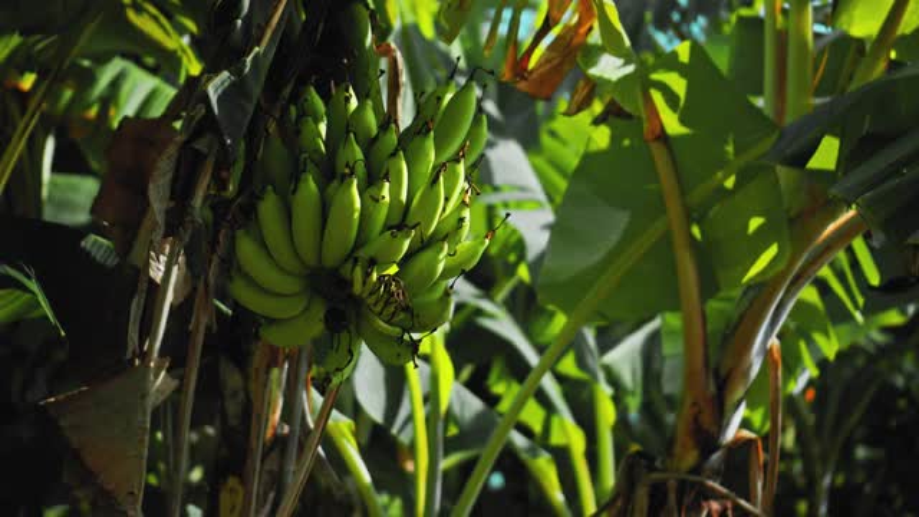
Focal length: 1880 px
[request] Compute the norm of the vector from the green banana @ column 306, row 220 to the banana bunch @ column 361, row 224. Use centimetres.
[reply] 9.0
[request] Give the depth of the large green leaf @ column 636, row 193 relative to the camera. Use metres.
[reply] 3.854
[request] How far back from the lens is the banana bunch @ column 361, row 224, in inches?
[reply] 113.5
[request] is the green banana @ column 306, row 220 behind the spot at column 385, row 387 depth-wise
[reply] No.
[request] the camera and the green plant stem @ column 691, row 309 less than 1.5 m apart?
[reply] No.
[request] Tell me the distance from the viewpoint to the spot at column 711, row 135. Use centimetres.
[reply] 378.4
